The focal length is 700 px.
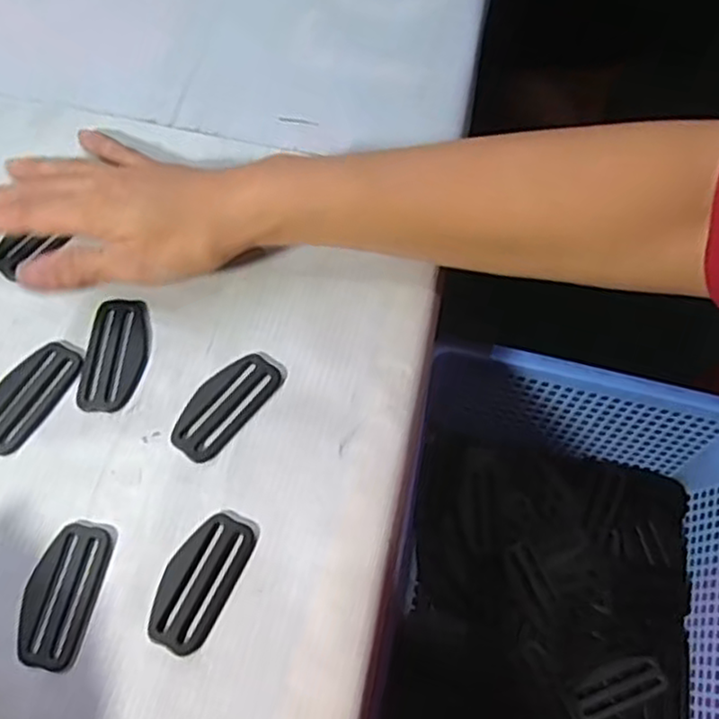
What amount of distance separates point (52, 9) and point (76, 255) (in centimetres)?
20.0

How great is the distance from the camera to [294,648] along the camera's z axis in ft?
0.975

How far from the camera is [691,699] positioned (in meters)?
0.430

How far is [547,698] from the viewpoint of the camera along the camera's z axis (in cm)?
43.3

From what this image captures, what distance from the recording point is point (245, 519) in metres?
0.318

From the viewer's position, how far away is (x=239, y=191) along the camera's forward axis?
320 millimetres

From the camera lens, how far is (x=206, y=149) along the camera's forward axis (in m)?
0.406

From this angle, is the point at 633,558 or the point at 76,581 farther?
the point at 633,558

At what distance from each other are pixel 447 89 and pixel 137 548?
303 mm

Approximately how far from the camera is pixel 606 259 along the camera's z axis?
1.053 ft

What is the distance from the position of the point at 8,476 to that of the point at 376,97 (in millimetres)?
286

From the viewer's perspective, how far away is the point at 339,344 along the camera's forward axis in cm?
35.6

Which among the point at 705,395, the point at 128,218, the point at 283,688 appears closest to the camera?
the point at 283,688

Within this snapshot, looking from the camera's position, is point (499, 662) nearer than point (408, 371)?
No

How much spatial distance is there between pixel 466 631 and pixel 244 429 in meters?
0.219

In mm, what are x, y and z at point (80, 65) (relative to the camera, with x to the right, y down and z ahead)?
(-167, -176, 421)

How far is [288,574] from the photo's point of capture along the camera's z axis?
0.308 metres

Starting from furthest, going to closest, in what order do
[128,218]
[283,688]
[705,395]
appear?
1. [705,395]
2. [128,218]
3. [283,688]

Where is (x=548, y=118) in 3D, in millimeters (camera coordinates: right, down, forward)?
(213, -272, 794)

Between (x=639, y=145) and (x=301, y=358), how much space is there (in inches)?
7.09

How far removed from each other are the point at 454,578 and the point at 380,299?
20.5cm

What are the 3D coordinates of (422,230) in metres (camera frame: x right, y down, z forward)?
(0.029, -0.060, 0.326)

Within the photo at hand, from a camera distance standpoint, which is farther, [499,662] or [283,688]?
[499,662]
